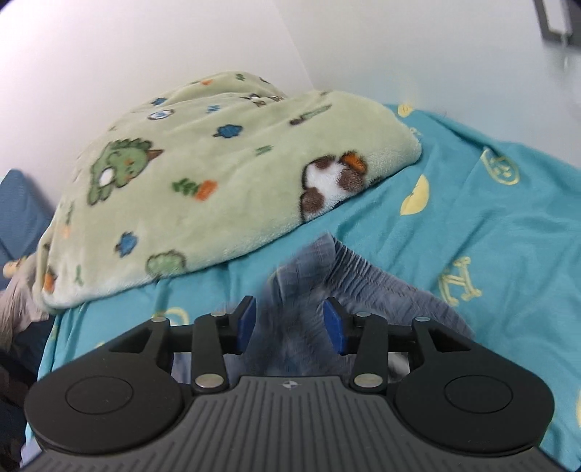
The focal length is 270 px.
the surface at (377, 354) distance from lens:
68 millimetres.
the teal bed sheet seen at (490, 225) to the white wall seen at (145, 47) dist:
1069 millimetres.
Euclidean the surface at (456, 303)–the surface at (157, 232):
391 millimetres.
